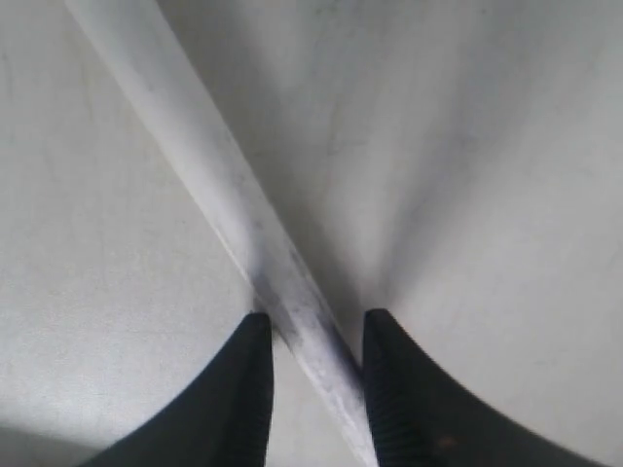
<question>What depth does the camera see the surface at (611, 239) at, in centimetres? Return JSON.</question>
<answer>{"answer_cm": 13.3}</answer>
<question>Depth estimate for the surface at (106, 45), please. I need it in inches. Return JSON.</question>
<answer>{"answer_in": 3.7}</answer>
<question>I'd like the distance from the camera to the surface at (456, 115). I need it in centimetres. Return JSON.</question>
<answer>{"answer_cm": 11.2}</answer>
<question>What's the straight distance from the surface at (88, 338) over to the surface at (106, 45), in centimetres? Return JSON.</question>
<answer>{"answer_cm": 7.0}</answer>
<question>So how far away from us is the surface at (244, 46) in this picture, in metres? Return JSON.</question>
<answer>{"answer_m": 0.100}</answer>
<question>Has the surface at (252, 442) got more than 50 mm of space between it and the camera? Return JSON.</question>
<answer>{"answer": true}</answer>
